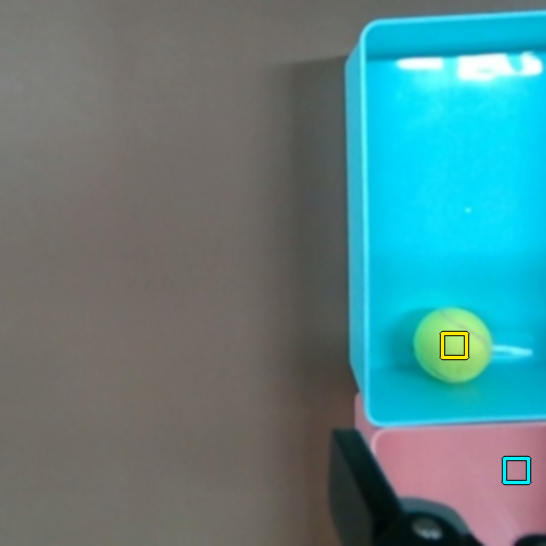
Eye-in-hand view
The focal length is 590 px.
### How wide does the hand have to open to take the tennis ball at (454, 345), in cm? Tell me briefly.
Probably around 7 cm.

